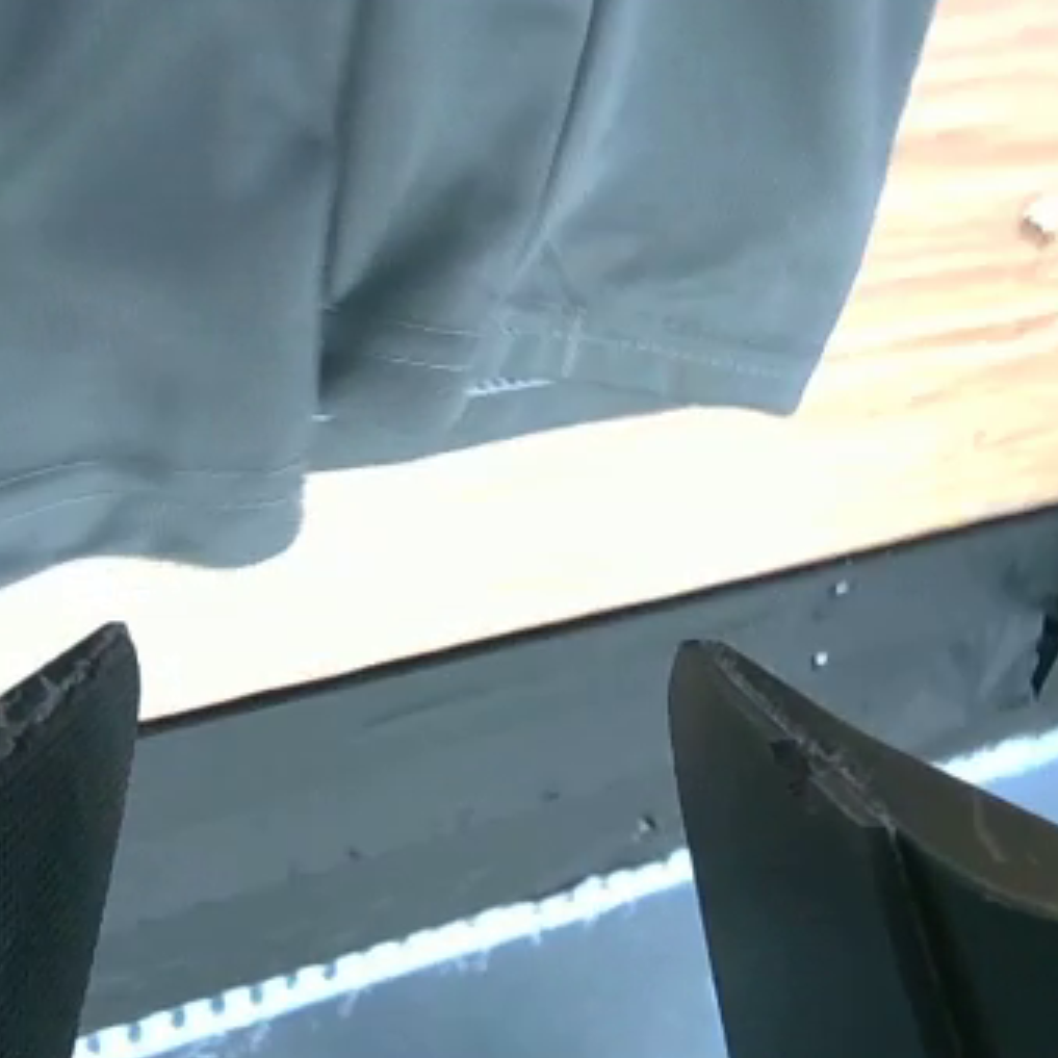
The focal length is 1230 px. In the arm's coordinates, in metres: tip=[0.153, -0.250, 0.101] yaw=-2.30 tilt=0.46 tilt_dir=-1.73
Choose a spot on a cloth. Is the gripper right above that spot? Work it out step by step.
Cloth: pixel (142, 126)
Going straight down, the gripper lands at: (241, 371)
Error right in the image ≈ -0.008 m
Error up in the image ≈ 0.038 m
Image right, in the arm's axes = (cos(yaw), sin(yaw)) = (cos(-2.30), sin(-2.30)) = (-0.666, -0.746)
Image up, in the arm's axes = (-sin(yaw), cos(yaw)) = (0.746, -0.666)
Move = error right · image right + error up · image up = -0.008 · (-0.666, -0.746) + 0.038 · (0.746, -0.666) = (0.034, -0.019) m
New position = tip + move = (0.153, -0.250) + (0.034, -0.019) = (0.187, -0.269) m
Length of the move = √(0.034² + (-0.019)²) = 0.039 m
Lined up (within 0.02 m)? 0.039 ≥ 0.02, so no
